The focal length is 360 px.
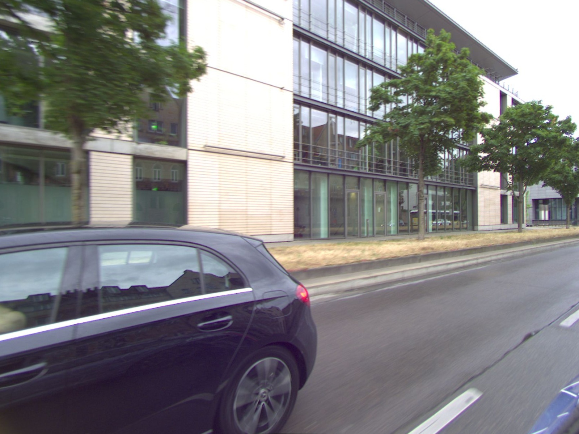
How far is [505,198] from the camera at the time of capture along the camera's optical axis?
4080 centimetres

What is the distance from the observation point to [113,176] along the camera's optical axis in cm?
1317

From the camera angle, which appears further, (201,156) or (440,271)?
(201,156)

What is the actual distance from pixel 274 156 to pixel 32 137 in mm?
10160

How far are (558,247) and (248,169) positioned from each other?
1502 cm

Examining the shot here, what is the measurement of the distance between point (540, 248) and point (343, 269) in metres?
12.0

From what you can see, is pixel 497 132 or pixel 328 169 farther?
pixel 497 132

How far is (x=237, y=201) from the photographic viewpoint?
16712mm

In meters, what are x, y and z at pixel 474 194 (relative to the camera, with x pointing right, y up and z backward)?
(18.17, 2.14, -35.48)

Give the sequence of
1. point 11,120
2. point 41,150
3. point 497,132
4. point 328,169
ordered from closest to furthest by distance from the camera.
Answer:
point 11,120
point 41,150
point 328,169
point 497,132

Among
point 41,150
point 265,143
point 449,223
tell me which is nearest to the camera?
point 41,150

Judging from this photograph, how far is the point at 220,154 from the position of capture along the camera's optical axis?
1613 cm

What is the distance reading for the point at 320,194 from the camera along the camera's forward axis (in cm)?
2174

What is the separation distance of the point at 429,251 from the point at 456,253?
1546mm

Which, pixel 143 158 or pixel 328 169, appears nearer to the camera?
pixel 143 158

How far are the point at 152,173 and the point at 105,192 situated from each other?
9.96 ft

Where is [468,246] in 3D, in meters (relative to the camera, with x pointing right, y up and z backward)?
(5.87, -0.94, -11.87)

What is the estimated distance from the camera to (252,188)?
56.6 feet

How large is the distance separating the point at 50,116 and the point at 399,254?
30.1ft

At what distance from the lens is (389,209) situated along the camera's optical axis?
26.9m

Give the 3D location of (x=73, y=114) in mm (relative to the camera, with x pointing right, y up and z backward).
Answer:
(-4780, 2177, -7848)

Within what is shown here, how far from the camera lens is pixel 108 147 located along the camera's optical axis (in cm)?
1305

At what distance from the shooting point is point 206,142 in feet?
51.3
